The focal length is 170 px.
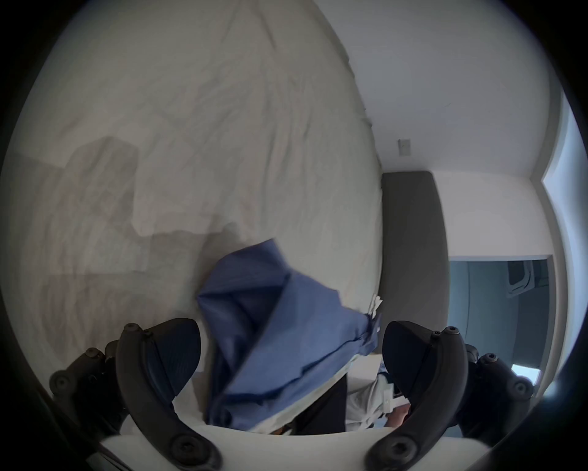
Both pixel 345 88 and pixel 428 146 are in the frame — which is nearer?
pixel 345 88

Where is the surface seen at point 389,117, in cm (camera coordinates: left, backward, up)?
(-69.7, -96.3, 87.3)

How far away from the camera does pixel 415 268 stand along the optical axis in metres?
0.948

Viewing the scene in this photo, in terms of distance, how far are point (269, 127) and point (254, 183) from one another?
2.53 inches

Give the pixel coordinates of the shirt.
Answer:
(279, 334)

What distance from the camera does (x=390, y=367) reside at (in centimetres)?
6.9

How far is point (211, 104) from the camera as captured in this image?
0.305 feet

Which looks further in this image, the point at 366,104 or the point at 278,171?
the point at 366,104

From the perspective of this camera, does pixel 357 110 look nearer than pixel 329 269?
No

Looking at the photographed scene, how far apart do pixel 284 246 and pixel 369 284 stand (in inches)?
26.00

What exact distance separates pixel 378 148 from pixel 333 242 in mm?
1373

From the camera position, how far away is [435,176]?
118.3 cm

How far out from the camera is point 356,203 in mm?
446

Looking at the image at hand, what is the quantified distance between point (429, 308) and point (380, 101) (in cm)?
138.9

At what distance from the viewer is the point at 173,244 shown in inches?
3.25

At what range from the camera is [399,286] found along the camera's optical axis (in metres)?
0.952

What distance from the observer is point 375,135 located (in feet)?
3.760

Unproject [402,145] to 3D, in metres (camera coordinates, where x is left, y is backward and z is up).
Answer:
(-0.891, -1.129, 0.746)
